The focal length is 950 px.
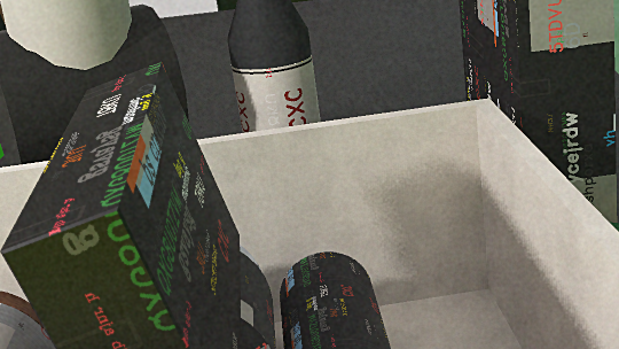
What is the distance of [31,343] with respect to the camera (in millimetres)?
459

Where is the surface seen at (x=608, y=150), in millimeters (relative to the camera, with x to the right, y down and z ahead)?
(179, -14, 564)

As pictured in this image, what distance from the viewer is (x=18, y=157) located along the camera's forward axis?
636 millimetres

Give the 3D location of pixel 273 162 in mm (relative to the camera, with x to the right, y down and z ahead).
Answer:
(-20, -7, 542)

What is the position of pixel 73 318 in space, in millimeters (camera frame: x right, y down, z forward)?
(-70, 43, 287)

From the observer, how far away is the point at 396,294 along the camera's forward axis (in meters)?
0.574

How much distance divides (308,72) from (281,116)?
1.55 inches

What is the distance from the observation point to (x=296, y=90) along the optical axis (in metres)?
0.711

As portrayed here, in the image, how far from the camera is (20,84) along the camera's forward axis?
622mm

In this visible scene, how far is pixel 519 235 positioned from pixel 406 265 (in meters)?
0.107

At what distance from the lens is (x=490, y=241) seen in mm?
553

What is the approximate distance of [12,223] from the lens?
543mm

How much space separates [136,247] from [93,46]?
380 mm

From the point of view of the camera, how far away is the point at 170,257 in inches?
12.38

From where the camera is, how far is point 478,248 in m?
0.568
